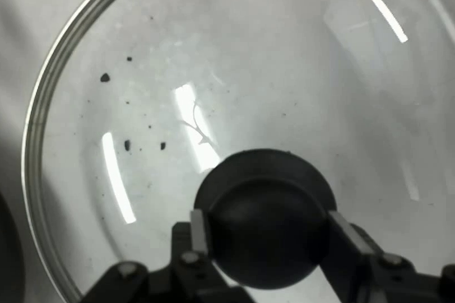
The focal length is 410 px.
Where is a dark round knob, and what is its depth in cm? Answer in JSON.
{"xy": [264, 197], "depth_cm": 15.6}
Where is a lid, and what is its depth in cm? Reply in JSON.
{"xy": [379, 81], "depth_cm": 23.1}
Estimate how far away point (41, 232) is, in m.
0.237
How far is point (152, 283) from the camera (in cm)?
12.0
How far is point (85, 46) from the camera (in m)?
0.252
